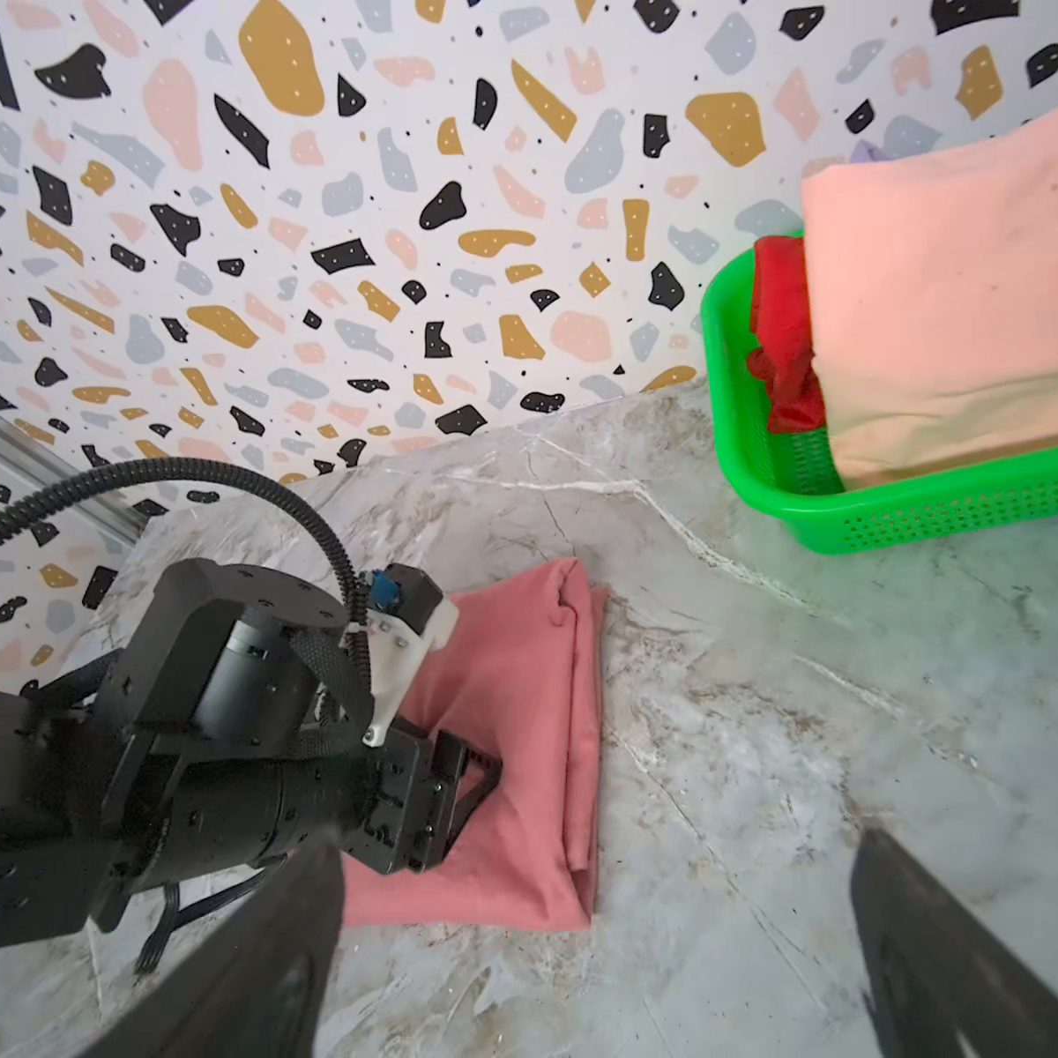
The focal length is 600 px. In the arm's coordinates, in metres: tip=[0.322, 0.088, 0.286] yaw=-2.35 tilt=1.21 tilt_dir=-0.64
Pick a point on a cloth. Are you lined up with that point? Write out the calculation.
Cloth: pixel (1031, 270)
Spot straight below the gripper: (794, 1002)
Gap right in the image ≈ 0.200 m
Gap up in the image ≈ 0.273 m
Image right, in the arm's axes = (cos(yaw), sin(yaw)) = (cos(-2.35), sin(-2.35)) = (-0.703, -0.711)
Image up, in the arm's axes = (-sin(yaw), cos(yaw)) = (0.711, -0.703)
Move = gap right × image right + gap up × image up = 0.200 × (-0.703, -0.711) + 0.273 × (0.711, -0.703) = (0.054, -0.334) m
New position = tip + move = (0.322, 0.088) + (0.054, -0.334) = (0.376, -0.246) m
Length of the move = √(0.054² + (-0.334)²) = 0.338 m
Lined up (within 0.02 m)? 0.338 ≥ 0.02, so no
